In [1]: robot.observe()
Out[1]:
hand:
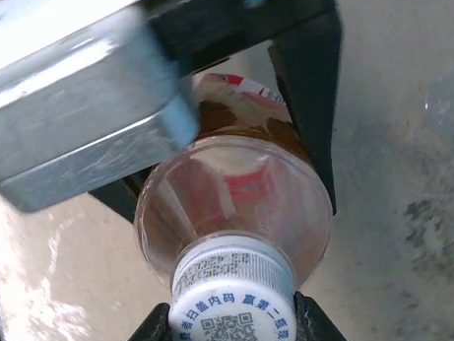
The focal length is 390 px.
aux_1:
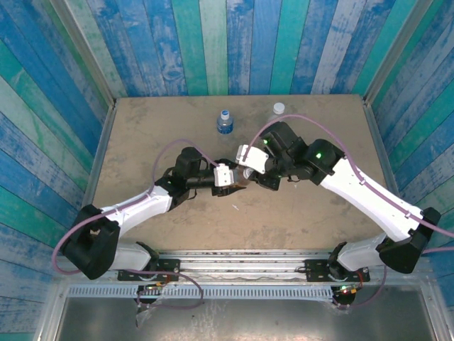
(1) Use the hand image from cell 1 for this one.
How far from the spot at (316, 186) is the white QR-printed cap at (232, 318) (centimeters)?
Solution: That's roughly 6.3 cm.
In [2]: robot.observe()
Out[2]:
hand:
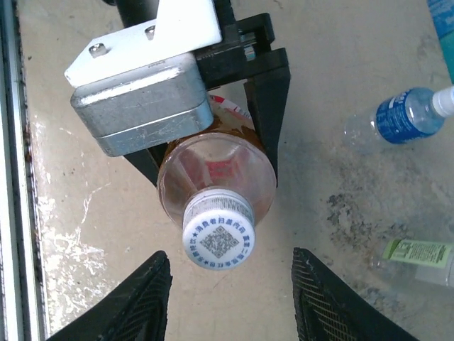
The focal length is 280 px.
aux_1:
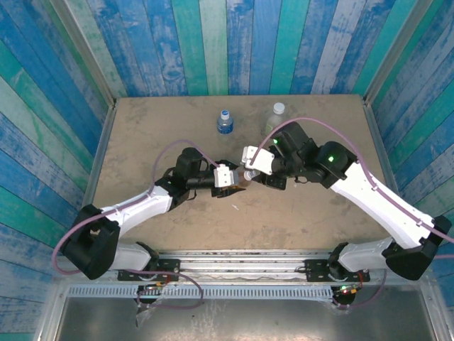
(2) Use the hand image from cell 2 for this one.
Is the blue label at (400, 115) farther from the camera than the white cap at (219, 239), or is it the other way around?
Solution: The blue label, by depth.
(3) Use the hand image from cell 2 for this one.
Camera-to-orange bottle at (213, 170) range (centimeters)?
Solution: Roughly 13.9 cm.
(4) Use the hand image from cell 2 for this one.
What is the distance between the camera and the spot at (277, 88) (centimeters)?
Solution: The depth is 14.7 cm.
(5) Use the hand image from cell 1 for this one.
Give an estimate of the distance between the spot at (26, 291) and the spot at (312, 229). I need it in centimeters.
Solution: I get 27.2 cm.
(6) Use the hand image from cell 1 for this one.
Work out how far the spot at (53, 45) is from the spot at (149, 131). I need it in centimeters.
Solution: Approximately 2.0 cm.
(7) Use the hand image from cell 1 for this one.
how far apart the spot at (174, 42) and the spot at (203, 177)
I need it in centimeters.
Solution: The distance is about 6.2 cm.
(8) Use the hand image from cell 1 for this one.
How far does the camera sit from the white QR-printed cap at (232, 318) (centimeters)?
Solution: Roughly 8.3 cm.
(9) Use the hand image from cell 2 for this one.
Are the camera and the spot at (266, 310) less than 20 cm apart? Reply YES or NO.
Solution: NO
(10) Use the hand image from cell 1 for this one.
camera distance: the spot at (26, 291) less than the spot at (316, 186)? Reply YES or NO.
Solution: NO
